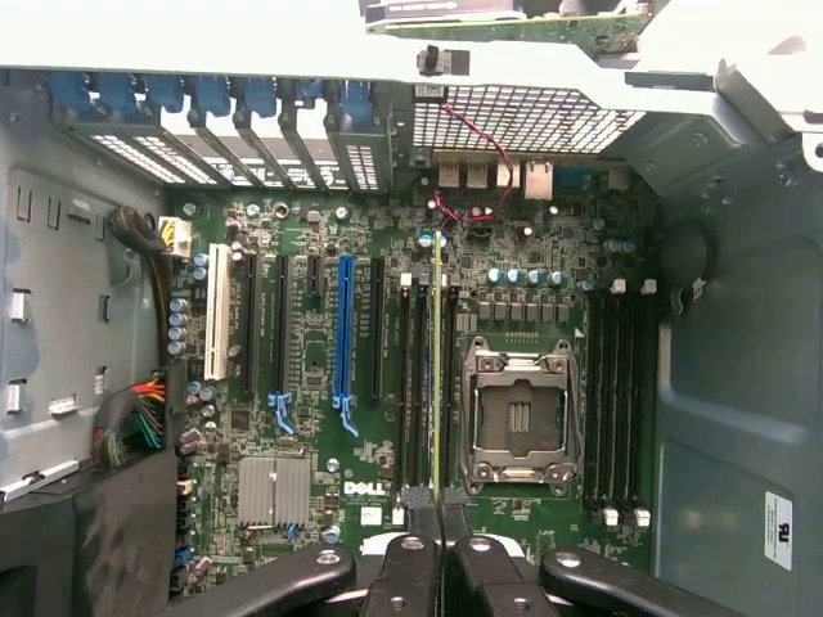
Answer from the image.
the ribbed silver heatsink at pixel (274, 491) physical width: 4.5cm.
